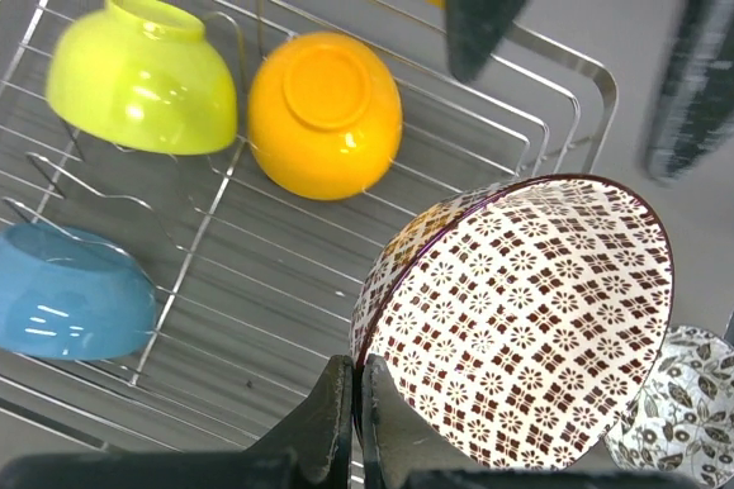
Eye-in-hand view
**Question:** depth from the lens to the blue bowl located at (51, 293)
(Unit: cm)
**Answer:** 26.8

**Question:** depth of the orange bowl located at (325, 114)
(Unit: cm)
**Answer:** 30.1

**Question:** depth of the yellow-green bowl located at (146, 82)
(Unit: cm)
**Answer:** 26.6

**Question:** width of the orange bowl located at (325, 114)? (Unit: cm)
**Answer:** 10.0

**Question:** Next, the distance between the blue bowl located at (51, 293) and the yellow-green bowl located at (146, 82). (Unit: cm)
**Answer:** 12.6

